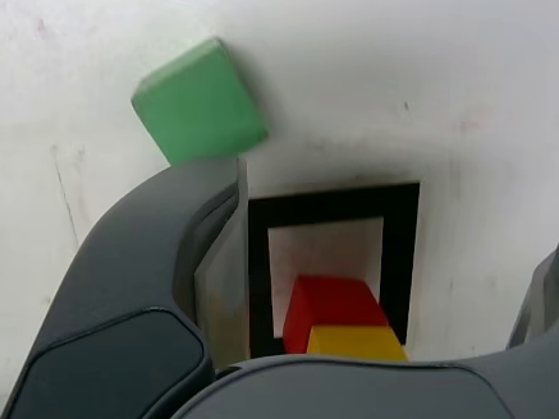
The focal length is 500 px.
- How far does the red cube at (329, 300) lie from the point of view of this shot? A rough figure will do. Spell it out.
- Two hundred fifty-five millimetres
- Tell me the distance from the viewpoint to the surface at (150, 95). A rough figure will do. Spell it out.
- One hundred eighty-five millimetres
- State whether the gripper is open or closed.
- The gripper is open, with its fingers spread wide apart.
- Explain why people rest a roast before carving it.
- Resting a roast lets its juices settle, so less liquid runs out when it is carved.
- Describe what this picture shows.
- A dark grey gripper is over a scuffed white surface with a green block on it, and a red block and a yellow block are at a black square outline.
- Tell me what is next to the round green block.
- The green block isn't round but has straight edges and corners, and one of the gripper's dark grey fingers is right next to it.
